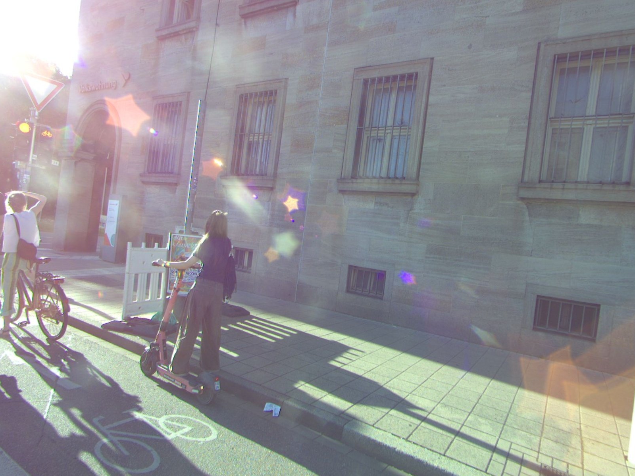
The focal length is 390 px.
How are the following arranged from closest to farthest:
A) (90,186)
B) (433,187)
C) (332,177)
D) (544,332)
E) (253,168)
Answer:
1. (544,332)
2. (433,187)
3. (332,177)
4. (253,168)
5. (90,186)

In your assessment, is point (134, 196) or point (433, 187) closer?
point (433, 187)

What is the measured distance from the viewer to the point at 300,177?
8542 mm

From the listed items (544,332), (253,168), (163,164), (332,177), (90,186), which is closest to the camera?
(544,332)

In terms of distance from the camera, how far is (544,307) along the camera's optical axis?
5.98m

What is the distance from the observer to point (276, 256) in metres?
8.77

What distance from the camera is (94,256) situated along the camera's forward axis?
1333 centimetres

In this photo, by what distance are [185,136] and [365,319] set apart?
6963 millimetres

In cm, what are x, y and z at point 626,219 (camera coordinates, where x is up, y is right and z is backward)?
(26, 436, -538)

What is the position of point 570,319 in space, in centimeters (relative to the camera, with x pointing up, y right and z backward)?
(-120, 387, -584)

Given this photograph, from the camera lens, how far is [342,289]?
25.6 feet

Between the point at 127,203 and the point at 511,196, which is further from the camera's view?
the point at 127,203

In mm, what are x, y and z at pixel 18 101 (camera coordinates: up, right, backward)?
(11769, -26731, -36425)

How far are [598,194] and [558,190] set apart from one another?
0.51 m

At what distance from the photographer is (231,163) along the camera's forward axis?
31.8 feet

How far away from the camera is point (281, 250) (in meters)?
8.70

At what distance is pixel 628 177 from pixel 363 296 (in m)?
4.60

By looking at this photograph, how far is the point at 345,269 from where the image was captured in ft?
25.5

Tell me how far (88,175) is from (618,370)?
52.0 ft

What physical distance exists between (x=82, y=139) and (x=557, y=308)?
1507 centimetres

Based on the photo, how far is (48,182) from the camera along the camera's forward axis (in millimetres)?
36987

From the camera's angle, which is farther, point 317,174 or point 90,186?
point 90,186

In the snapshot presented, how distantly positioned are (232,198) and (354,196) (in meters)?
3.32
